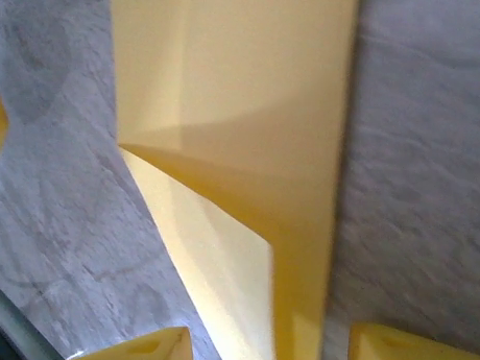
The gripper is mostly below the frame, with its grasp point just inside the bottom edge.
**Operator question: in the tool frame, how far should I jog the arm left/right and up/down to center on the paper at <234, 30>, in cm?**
The gripper should go 0.9 centimetres left and 6.4 centimetres up.

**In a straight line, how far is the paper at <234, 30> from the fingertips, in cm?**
The gap is 7.9 centimetres.

